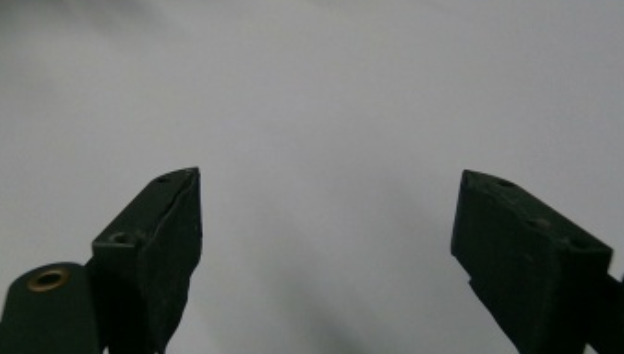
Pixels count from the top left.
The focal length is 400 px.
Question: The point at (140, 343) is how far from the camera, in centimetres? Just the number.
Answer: 7.2

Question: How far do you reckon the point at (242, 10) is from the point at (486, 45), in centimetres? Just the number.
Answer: 17.1

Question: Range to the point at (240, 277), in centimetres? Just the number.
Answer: 16.5

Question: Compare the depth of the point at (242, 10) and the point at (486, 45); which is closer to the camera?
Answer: point at (486, 45)

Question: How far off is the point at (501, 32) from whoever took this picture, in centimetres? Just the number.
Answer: 25.4

